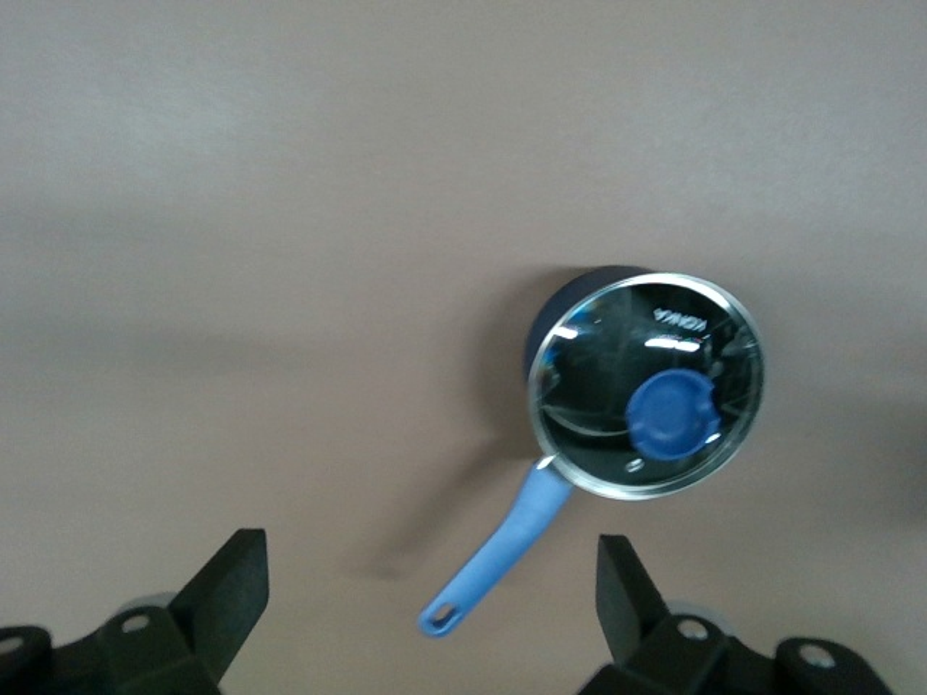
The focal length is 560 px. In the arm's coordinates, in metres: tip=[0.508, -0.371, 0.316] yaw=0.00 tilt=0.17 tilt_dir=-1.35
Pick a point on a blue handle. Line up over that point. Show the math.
Blue handle: pixel (545, 491)
Going straight down, the gripper lands at: (441, 333)
Gap right in the image ~ 0.077 m
Gap up in the image ~ -0.108 m
Image right, in the arm's axes = (cos(yaw), sin(yaw)) = (cos(0.00), sin(0.00)) = (1.000, 0.000)
Image up, in the arm's axes = (-sin(yaw), cos(yaw)) = (0.000, 1.000)
Move = gap right * image right + gap up * image up = 0.077 * (1.000, 0.000) + (-0.108) * (0.000, 1.000) = (0.077, -0.108) m
Goal = tip + move = (0.508, -0.371) + (0.077, -0.108) = (0.585, -0.479) m
Distance to move = sqrt(0.077**2 + (-0.108)**2) = 0.133 m
Already lined up (within 0.02 m)? 0.133 >= 0.02, so no
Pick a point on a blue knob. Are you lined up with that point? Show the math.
Blue knob: pixel (674, 419)
Going straight down, the gripper lands at: (441, 333)
Gap right in the image ~ 0.151 m
Gap up in the image ~ -0.033 m
Image right, in the arm's axes = (cos(yaw), sin(yaw)) = (cos(0.00), sin(0.00)) = (1.000, 0.000)
Image up, in the arm's axes = (-sin(yaw), cos(yaw)) = (0.000, 1.000)
Move = gap right * image right + gap up * image up = 0.151 * (1.000, 0.000) + (-0.033) * (0.000, 1.000) = (0.151, -0.033) m
Goal = tip + move = (0.508, -0.371) + (0.151, -0.033) = (0.659, -0.404) m
Distance to move = sqrt(0.151**2 + (-0.033)**2) = 0.155 m
Lined up (within 0.02 m)? 0.155 >= 0.02, so no
